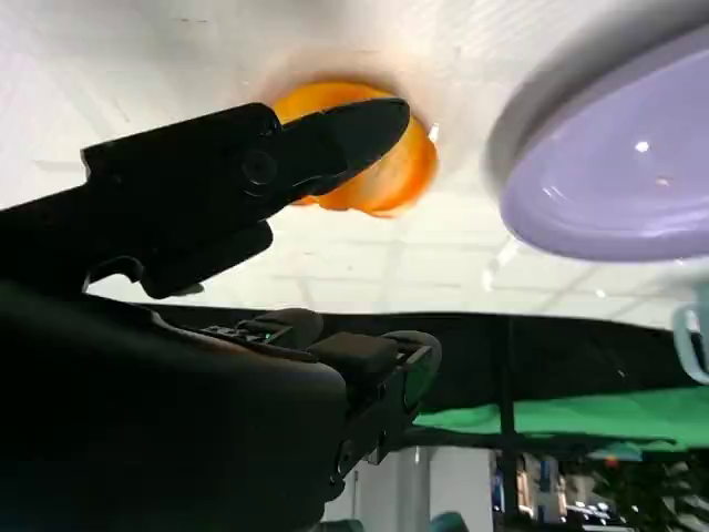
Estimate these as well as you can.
* **the point at (687, 462) distance to camera:** 3.353 m.
* **plate position in the image:** (609, 176)
* **more distant of the point at (513, 130) / the point at (110, 39):** The point at (513, 130).
